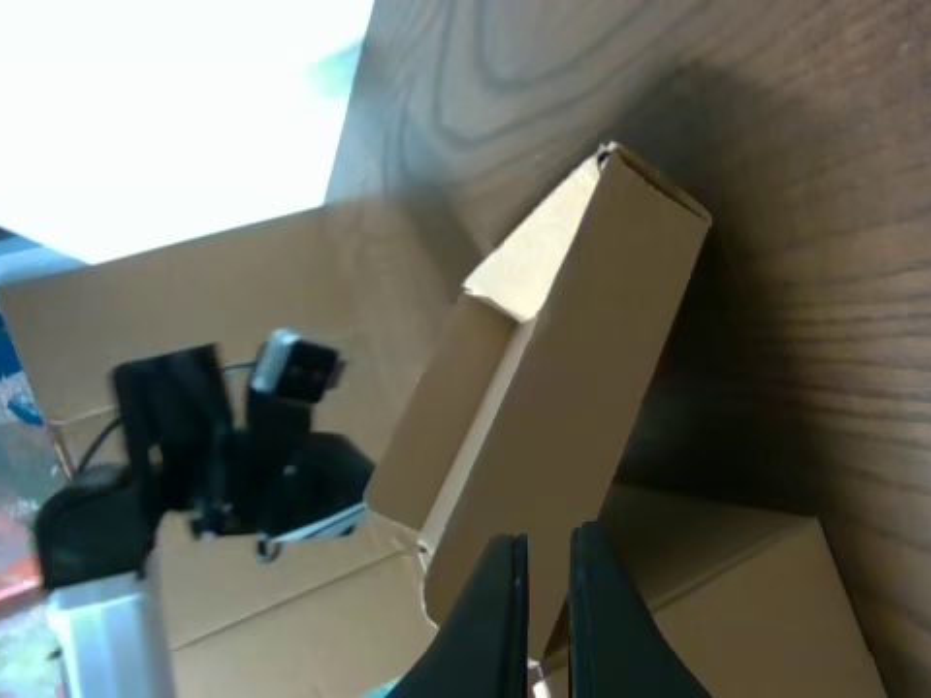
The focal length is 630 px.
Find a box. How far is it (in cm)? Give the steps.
Position in the image: (503, 456)
Endpoints: (438, 621), (619, 148)
Span in pixels = sqrt((619 - 438)**2 + (621 - 148)**2) = 506 px
Physical span ~ 13.0 cm
Depth = focal length * physical span / span in pixels = 630 * 13.0 / 506 = 16.2 cm
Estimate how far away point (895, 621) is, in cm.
17.8
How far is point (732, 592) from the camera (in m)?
0.177
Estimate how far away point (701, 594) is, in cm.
17.4
